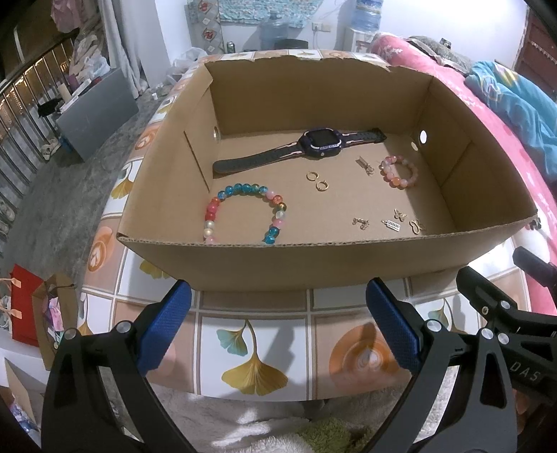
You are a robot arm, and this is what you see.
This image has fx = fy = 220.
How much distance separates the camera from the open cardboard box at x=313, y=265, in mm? 111
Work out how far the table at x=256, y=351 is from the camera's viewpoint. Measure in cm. 16.0
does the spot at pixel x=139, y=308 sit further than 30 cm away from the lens No.
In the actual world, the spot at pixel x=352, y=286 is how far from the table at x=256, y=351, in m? 0.101
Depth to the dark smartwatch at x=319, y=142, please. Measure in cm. 24.8
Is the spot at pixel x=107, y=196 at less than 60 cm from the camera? No.
